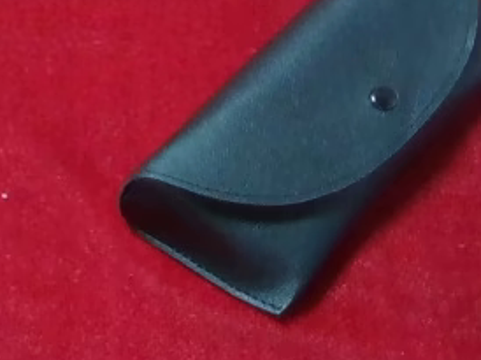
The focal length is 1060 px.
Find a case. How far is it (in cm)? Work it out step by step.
Position in the image: (332, 118)
Edge pixels: (265, 48), (392, 174)
Size in the image = √((392 - 265)² + (174 - 48)²) = 179 px
Actual size ≈ 6.6 cm
Distance from the camera = focal length · actual size / size in the image = 1060 · 6.6 / 179 = 39.1 cm
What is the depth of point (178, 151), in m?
0.369
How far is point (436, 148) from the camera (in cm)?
41.1
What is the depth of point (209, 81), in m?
0.430
